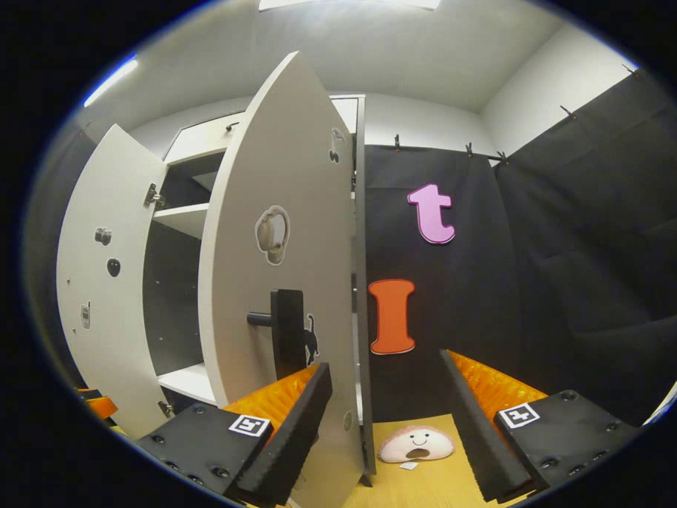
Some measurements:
Q1. From this vantage point, how far off is the spot at pixel [465, 114]?
A1. In camera coordinates, the spot at pixel [465, 114] has a depth of 4.7 ft.

Q2. Between the spot at pixel [499, 123] and the spot at pixel [427, 261], which is at greater depth?
A2. In this photo, of the spot at pixel [499, 123] and the spot at pixel [427, 261], the more distant one is the spot at pixel [499, 123].

Q3. I need to know: is the spot at pixel [379, 98] nearer the camera than the spot at pixel [293, 390] is?
A3. No

